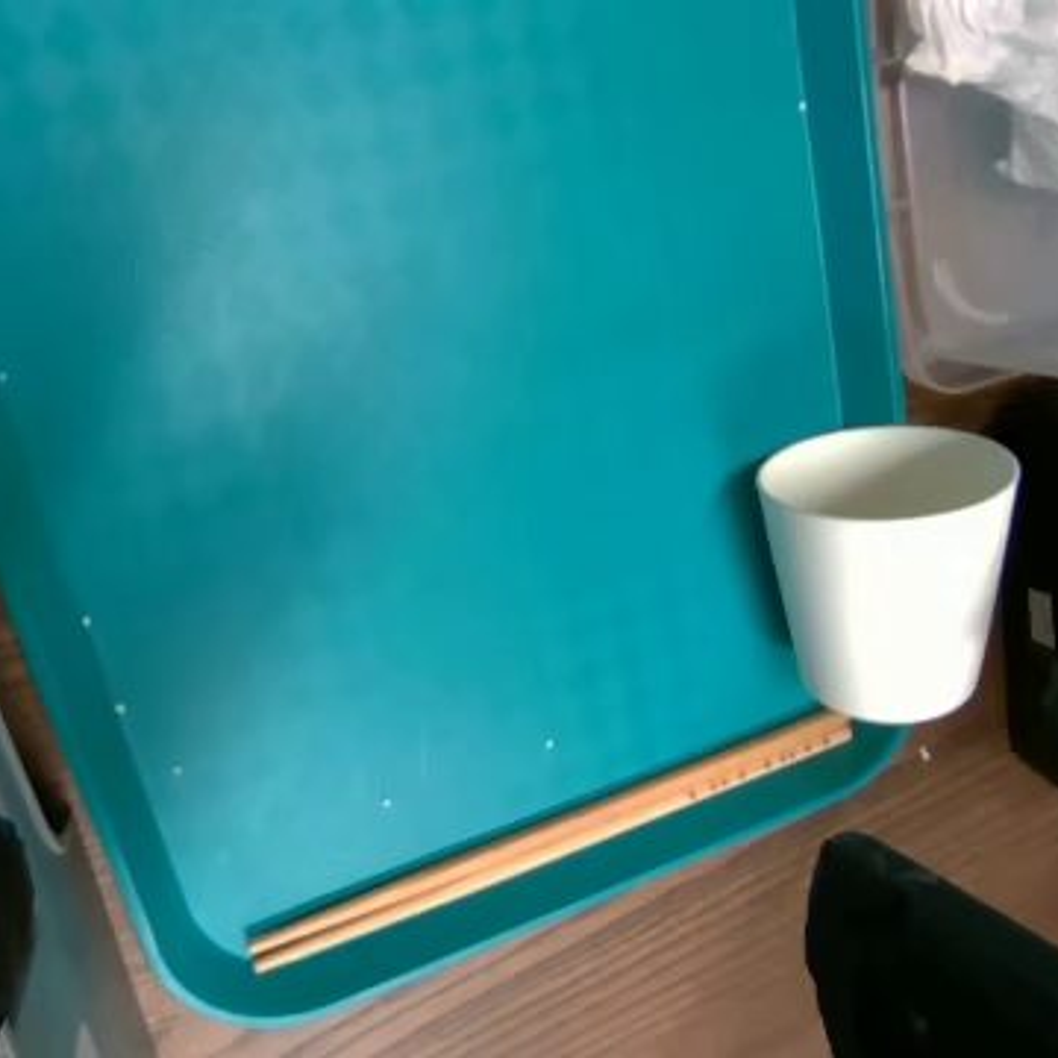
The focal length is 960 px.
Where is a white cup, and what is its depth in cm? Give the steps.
Pixel: (880, 498)
Edges: (889, 427), (889, 721)
Size in pixels = 721 − 427 = 294 px
Actual size ≈ 10.1 cm
Depth = focal length × actual size ÷ size in pixels = 960 × 10.1 ÷ 294 = 33.0 cm
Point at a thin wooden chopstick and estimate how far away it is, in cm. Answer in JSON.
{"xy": [756, 759], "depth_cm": 36.7}
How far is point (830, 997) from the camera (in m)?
0.09
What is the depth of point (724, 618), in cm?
35.4
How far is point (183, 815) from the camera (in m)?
0.31
